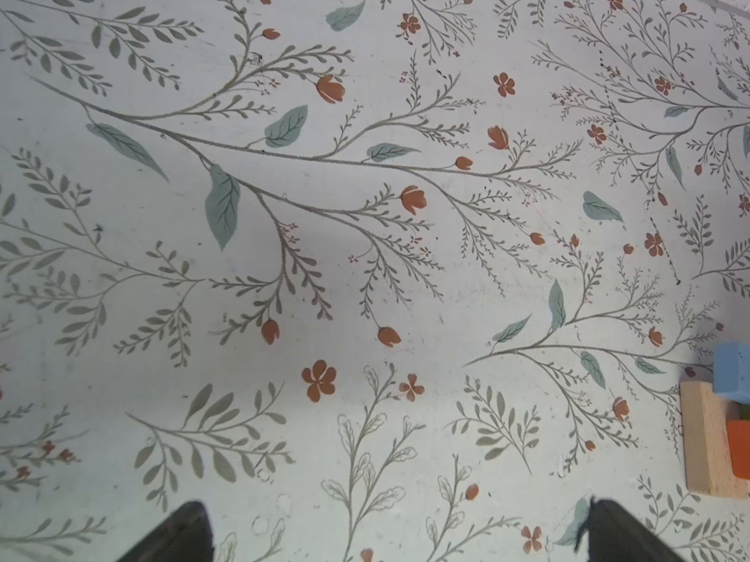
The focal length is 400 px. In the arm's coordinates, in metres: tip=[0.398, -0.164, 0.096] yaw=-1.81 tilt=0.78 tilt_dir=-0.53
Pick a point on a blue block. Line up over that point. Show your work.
Blue block: pixel (740, 362)
Spot straight below the gripper: (343, 472)
Gap right in the image ≈ 0.224 m
Gap up in the image ≈ 0.049 m
Image right, in the arm's axes = (cos(yaw), sin(yaw)) = (cos(-1.81), sin(-1.81)) = (-0.237, -0.972)
Image up, in the arm's axes = (-sin(yaw), cos(yaw)) = (0.972, -0.237)
Move = gap right × image right + gap up × image up = 0.224 × (-0.237, -0.972) + 0.049 × (0.972, -0.237) = (-0.005, -0.229) m
Goal = tip + move = (0.398, -0.164) + (-0.005, -0.229) = (0.393, -0.393) m
Length of the move = √((-0.005)² + (-0.229)²) = 0.229 m
Already lined up (within 0.02 m)? 0.229 ≥ 0.02, so no
